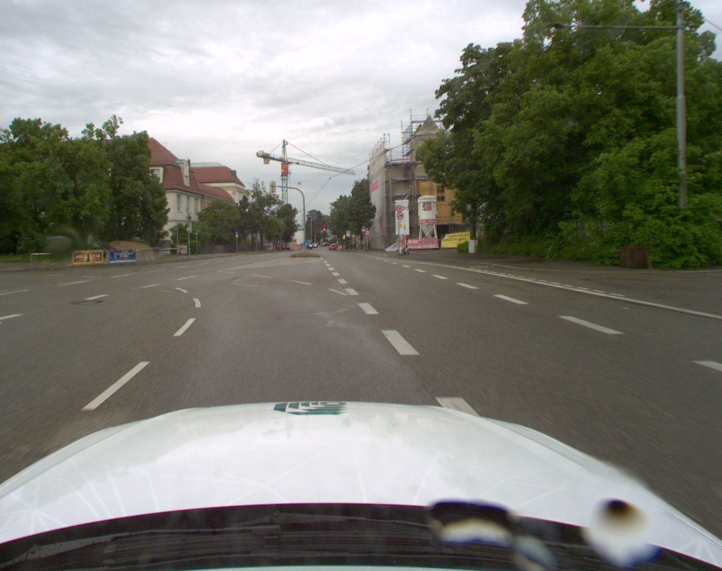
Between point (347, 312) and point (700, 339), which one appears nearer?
point (700, 339)

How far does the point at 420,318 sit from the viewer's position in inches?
326

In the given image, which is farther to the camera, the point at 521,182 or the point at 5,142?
the point at 5,142

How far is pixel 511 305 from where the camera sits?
32.3 ft

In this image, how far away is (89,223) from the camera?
3725cm

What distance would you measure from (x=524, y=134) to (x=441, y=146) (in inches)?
571

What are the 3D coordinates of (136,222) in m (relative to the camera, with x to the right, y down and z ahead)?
(-21.66, -5.87, 39.71)

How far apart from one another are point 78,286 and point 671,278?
1914 centimetres

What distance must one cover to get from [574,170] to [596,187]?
2539 millimetres

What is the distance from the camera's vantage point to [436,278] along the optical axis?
629 inches

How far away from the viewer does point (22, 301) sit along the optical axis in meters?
10.3

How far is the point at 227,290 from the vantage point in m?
12.5

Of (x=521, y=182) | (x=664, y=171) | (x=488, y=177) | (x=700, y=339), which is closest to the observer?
(x=700, y=339)

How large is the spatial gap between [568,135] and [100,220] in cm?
3289

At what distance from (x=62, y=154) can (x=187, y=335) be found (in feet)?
107

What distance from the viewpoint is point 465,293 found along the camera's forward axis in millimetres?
12135

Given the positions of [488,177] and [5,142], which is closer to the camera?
[488,177]

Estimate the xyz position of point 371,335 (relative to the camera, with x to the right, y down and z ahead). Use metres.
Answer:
(0.10, 0.72, 6.84)

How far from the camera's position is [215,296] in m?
11.1

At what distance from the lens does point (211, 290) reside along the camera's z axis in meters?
12.4

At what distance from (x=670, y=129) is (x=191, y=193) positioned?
59025 mm

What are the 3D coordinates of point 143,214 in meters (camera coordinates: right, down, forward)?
(-21.49, -6.79, 40.73)

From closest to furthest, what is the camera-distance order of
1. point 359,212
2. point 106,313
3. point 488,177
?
point 106,313 → point 488,177 → point 359,212
